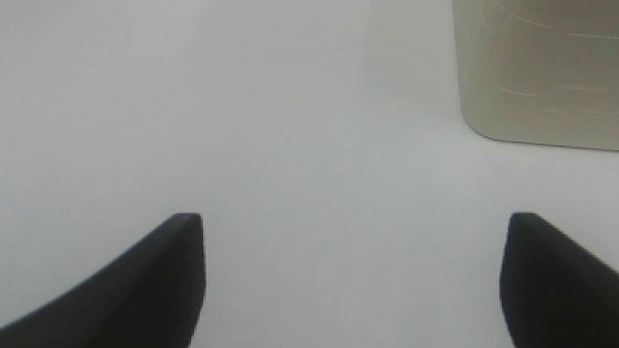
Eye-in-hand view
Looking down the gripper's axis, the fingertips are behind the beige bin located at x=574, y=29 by 23.9 cm.
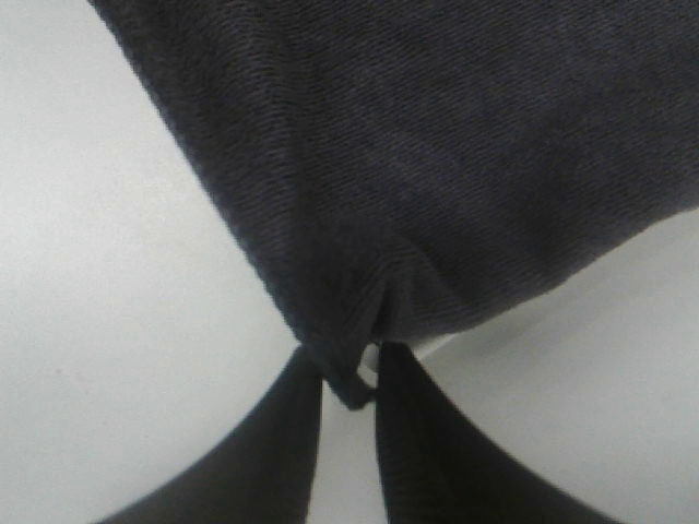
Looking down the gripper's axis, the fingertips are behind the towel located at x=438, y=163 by 2.8 cm.
